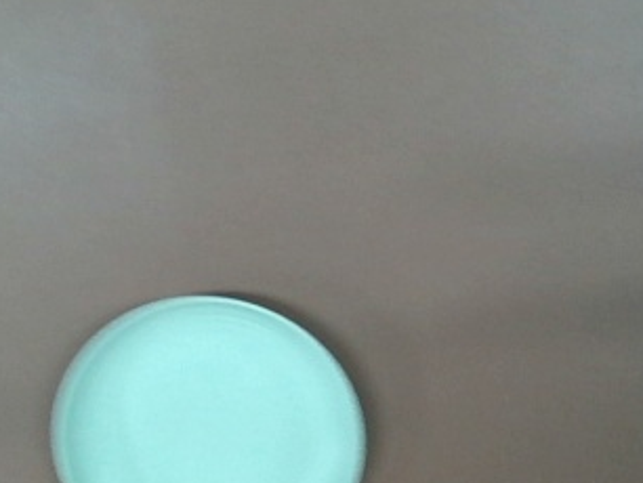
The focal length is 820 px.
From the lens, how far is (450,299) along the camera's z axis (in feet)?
1.754

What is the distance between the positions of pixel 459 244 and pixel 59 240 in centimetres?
25.7

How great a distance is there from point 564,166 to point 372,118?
12.5 centimetres

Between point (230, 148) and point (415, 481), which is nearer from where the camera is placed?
point (230, 148)

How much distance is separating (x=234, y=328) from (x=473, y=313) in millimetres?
157

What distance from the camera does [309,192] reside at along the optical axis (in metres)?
0.523

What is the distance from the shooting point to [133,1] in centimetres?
50.3

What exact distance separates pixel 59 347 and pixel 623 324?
37.4 centimetres

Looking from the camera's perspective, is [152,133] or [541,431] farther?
[541,431]

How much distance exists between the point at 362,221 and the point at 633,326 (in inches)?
7.64

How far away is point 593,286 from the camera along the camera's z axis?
0.536 metres

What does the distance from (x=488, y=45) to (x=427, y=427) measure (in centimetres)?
24.8

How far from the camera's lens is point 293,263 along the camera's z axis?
20.81 inches

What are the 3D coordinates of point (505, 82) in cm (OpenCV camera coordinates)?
(11.2, -9.6, 51.6)

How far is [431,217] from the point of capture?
0.527m

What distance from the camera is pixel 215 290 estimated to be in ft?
1.738

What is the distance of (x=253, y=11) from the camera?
0.506m

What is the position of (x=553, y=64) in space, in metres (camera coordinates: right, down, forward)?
(0.141, -0.107, 0.516)

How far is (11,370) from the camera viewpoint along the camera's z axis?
0.534 m

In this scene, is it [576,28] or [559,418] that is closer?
[576,28]

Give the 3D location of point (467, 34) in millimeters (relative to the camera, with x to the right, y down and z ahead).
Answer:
(88, -124, 512)
